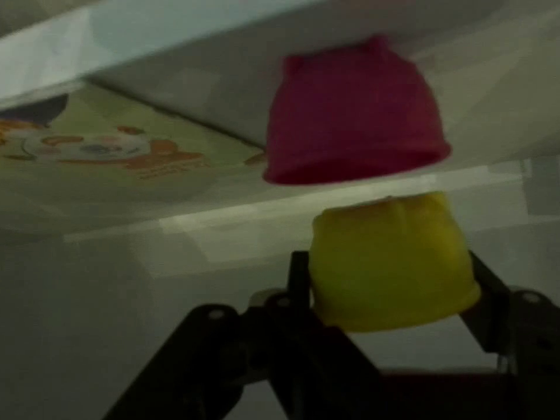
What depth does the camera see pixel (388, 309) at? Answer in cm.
12.1 cm.
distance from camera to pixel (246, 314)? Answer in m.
0.125 m.
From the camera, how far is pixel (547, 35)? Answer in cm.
13.3 cm.
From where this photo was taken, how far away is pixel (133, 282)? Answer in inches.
24.1 in.
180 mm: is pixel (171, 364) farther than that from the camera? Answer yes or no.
No.
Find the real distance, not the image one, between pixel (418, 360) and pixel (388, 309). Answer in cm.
40.8 cm.
